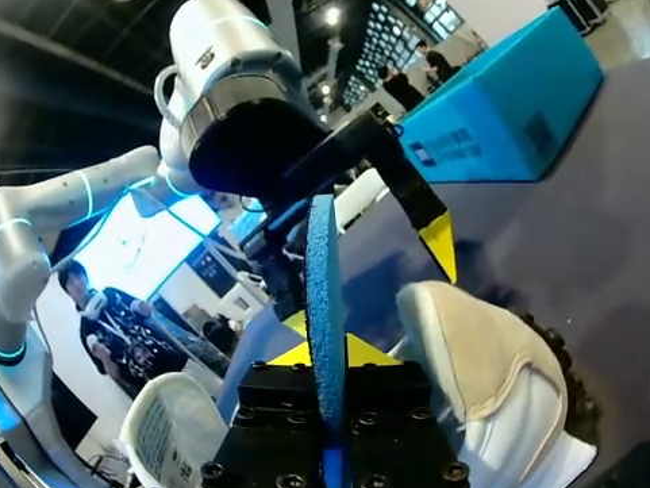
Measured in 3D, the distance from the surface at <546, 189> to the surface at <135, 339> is 1.802 meters.
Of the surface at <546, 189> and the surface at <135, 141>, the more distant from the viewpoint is the surface at <135, 141>.
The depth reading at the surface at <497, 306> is 0.195 meters.
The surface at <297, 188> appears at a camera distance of 0.182 meters.
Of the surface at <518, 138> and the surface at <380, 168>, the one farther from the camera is the surface at <518, 138>.
